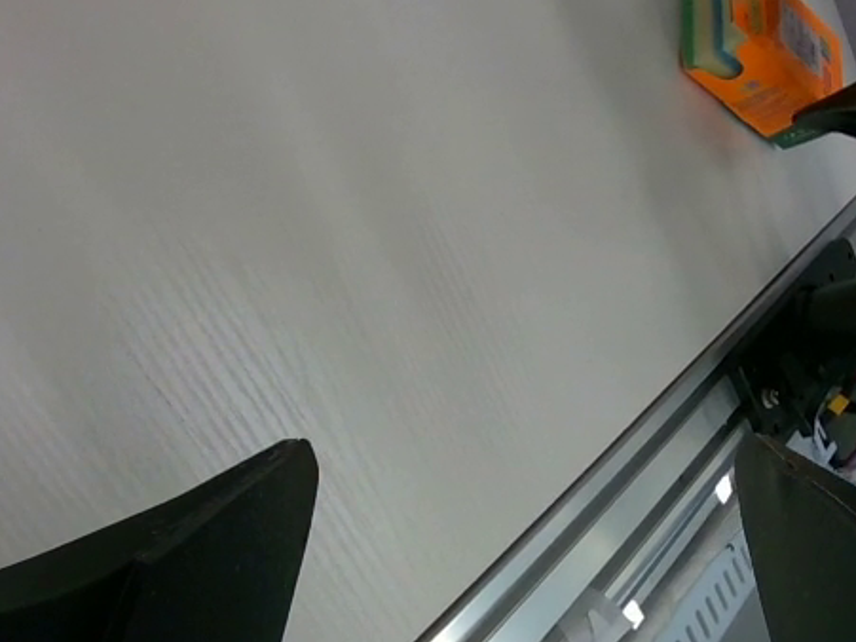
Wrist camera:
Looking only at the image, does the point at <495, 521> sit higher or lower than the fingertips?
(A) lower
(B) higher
(A)
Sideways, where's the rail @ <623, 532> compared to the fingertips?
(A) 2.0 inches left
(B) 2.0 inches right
(B)
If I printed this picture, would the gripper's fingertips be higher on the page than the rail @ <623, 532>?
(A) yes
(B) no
(A)
